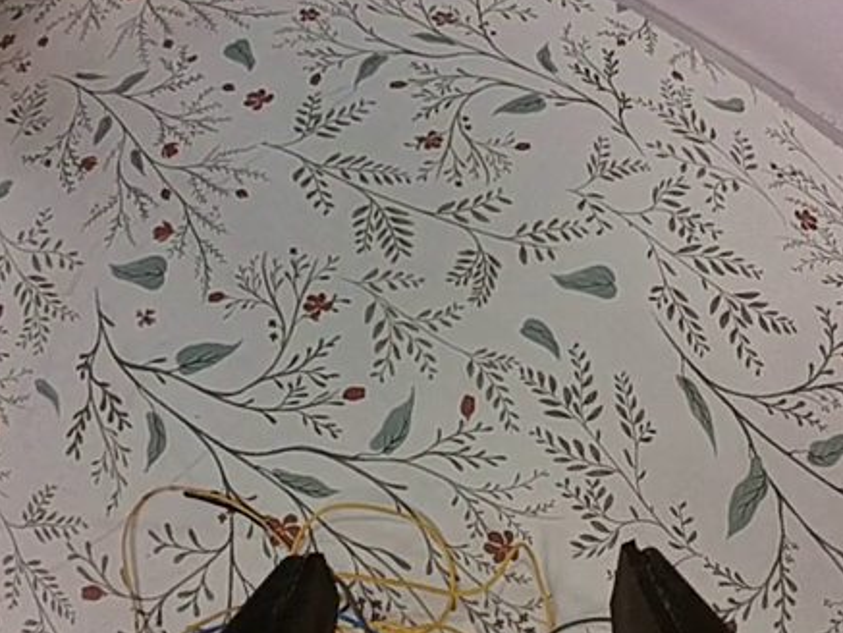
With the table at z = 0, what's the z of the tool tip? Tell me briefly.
The tips are 0.171 metres up.
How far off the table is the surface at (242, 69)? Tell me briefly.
Its height is 0.000 metres.
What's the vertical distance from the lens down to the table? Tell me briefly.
The camera is at 0.278 metres.
